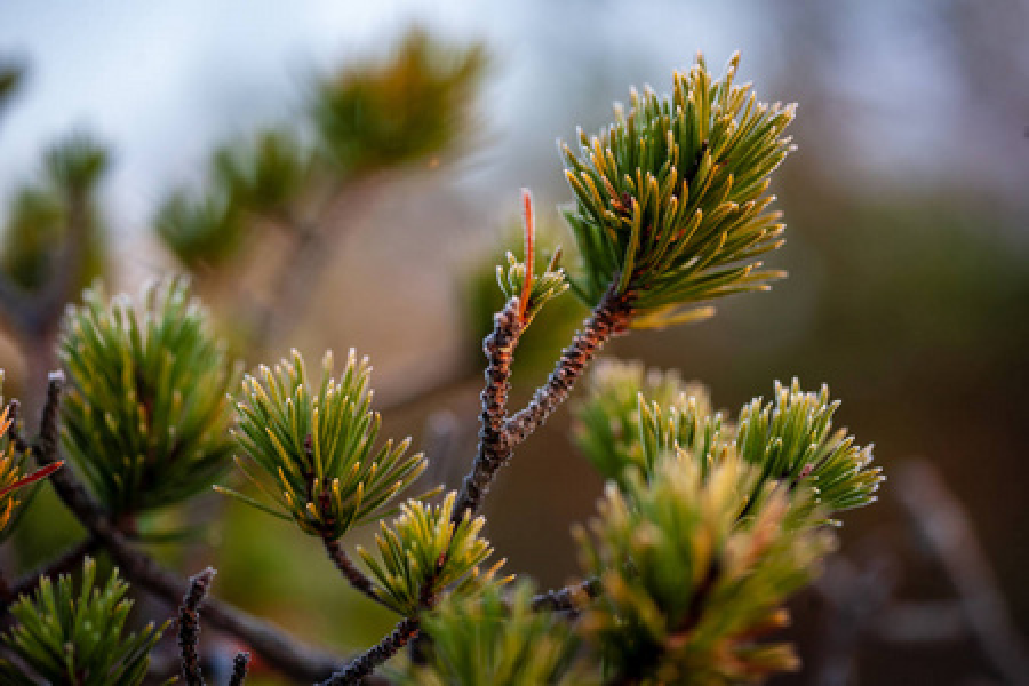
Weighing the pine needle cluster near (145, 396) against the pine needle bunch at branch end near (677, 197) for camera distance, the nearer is the pine needle bunch at branch end.
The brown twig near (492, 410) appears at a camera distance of 295 millimetres.
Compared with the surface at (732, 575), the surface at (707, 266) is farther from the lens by 81 millimetres.
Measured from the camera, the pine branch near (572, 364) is 311 millimetres away.
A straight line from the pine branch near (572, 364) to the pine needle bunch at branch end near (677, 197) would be 53 millimetres long.
